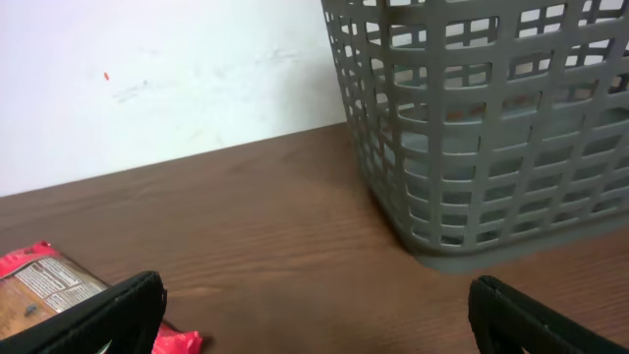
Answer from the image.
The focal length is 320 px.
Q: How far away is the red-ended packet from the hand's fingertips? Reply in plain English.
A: Straight-line range from the fingertips to the red-ended packet: 338 mm.
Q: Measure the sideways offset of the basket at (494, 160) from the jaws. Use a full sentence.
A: To line the gripper up with the basket, it needs to move 118 mm to the right.
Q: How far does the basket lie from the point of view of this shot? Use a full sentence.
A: The basket is at a depth of 208 mm.
